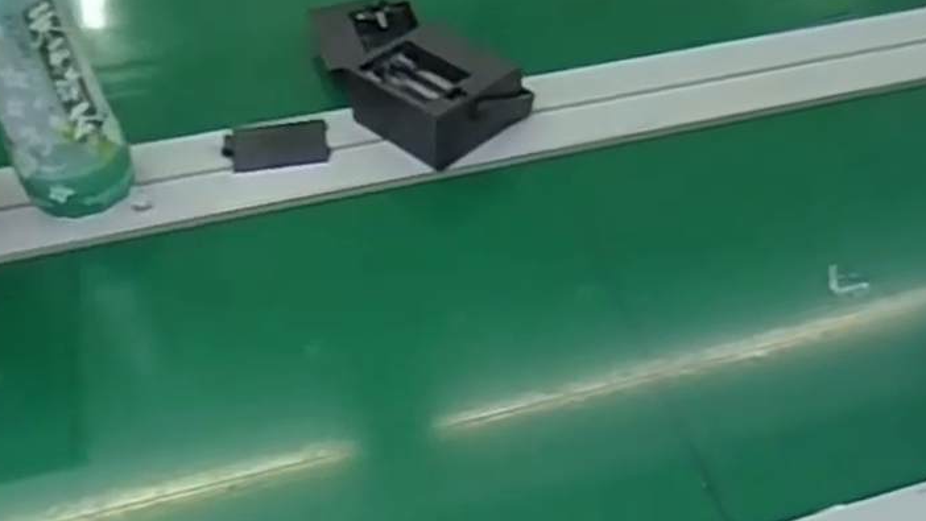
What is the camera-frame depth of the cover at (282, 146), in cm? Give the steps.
Edges: (221, 153), (327, 138)
Physical size across the line of sight: about 7.1 cm
Size in pixels = sqrt((327 - 221)^2 + (153 - 138)^2) = 107 px
Focal length: about 960 px
Distance from the camera = focal length * physical size / size in pixels = 960 * 7.1 / 107 = 63.7 cm
